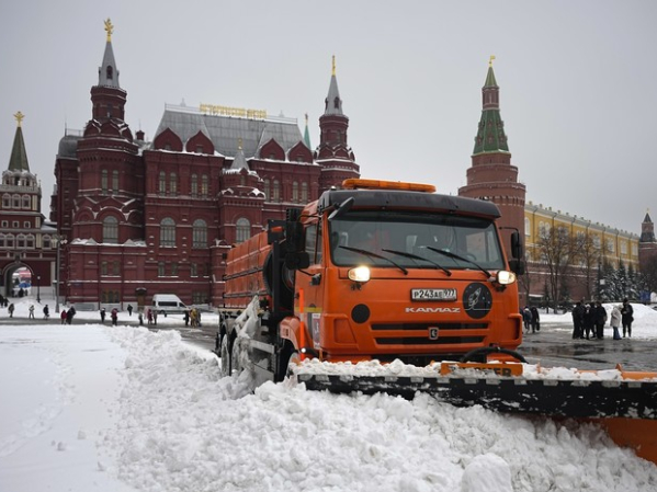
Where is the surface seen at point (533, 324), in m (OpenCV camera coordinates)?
(11.14, 4.29, 33.85)

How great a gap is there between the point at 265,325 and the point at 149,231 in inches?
2313

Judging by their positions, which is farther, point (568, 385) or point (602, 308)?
point (602, 308)

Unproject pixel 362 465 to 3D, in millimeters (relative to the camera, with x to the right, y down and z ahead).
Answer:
(243, 1565, 4469)

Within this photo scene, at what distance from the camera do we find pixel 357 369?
5.32 m

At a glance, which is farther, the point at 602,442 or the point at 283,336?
the point at 283,336

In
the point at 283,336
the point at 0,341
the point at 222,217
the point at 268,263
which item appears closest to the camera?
the point at 283,336

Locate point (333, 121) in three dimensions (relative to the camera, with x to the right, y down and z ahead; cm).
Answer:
(66, -1496, 7500)

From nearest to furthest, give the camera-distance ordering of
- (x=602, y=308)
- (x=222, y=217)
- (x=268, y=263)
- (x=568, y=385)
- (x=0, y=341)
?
(x=568, y=385) → (x=268, y=263) → (x=0, y=341) → (x=602, y=308) → (x=222, y=217)

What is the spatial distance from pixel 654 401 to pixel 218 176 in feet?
218

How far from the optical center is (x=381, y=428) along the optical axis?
4705 mm

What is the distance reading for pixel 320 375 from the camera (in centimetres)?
525

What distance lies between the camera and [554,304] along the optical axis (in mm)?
63872

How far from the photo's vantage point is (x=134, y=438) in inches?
263

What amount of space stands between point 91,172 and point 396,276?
6241 centimetres

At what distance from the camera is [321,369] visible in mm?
5349

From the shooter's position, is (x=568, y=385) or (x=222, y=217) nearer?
(x=568, y=385)

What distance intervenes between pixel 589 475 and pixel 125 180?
214 ft

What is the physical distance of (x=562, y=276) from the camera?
7057 cm

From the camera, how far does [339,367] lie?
539cm

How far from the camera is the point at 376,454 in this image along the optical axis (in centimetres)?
451

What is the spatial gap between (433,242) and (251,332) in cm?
365

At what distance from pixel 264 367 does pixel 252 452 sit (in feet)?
12.7
